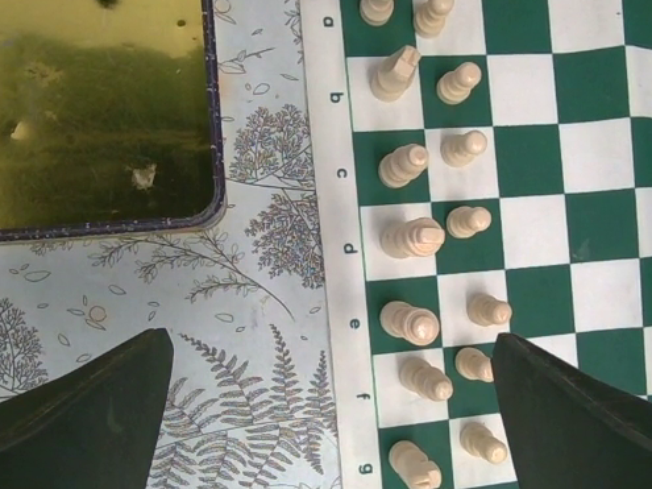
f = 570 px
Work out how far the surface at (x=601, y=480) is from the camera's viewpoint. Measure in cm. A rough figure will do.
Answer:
9 cm.
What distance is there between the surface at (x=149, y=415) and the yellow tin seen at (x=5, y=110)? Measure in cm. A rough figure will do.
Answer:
20 cm.
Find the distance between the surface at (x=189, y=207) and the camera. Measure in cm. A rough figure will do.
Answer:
27 cm.
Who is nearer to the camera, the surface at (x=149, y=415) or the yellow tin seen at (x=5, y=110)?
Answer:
The surface at (x=149, y=415).
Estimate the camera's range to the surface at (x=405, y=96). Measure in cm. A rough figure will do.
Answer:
29 cm.
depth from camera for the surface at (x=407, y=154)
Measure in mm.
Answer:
244 mm.
